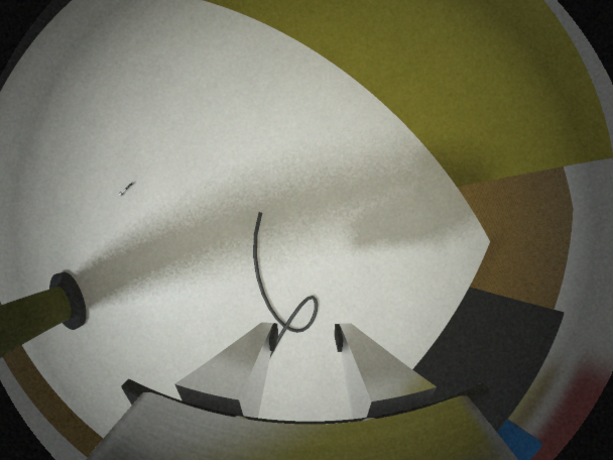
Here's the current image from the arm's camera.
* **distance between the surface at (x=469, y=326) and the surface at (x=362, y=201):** 52.7 cm
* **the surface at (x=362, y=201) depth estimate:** 24.0 cm
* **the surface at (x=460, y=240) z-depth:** 27.1 cm
